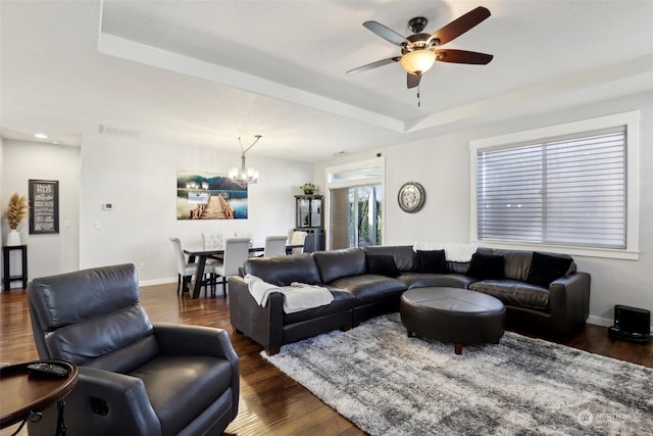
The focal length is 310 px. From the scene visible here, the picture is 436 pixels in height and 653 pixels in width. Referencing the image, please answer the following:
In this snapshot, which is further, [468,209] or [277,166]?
[277,166]

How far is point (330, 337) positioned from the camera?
3.25 metres

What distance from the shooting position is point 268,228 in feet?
23.7

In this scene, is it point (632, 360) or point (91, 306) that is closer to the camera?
point (91, 306)

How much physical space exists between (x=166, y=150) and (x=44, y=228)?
8.58 feet

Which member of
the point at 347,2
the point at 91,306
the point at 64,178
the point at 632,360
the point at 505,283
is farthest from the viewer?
the point at 64,178

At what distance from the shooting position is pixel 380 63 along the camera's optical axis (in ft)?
8.13

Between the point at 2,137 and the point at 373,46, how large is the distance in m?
6.37

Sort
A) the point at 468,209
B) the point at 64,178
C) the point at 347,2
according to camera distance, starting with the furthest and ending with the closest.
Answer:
the point at 64,178 > the point at 468,209 > the point at 347,2

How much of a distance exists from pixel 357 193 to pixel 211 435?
5.82 m

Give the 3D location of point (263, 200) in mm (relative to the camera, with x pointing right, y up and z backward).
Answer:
(-1448, 400, -7141)

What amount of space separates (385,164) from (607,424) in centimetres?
495

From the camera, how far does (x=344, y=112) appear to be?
14.0 ft

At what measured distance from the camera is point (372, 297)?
3.65m

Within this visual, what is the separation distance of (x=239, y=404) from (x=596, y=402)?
2.44 meters

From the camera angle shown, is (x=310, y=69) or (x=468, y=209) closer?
(x=310, y=69)

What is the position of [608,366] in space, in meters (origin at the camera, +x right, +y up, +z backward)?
(2.39, -1.25, -2.62)

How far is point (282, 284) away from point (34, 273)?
523 centimetres

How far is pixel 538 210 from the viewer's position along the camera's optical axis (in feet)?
13.9

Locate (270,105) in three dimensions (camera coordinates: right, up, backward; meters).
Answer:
(-0.68, 1.37, -3.77)

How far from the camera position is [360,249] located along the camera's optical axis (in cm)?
462

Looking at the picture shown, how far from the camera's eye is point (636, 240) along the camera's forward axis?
136 inches

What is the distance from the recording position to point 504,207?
181 inches
